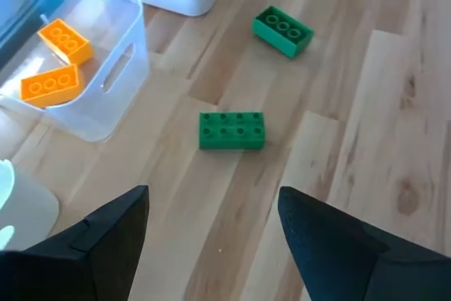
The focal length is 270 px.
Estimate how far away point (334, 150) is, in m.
0.268
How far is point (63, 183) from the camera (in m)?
0.276
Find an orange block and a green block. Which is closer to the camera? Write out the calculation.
Orange block: at (70, 46), depth: about 32.5 cm
Green block: at (231, 130), depth: about 26.3 cm
Compare the depths: 26.3 < 32.5
Closer to the camera: green block
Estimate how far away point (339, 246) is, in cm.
7.0
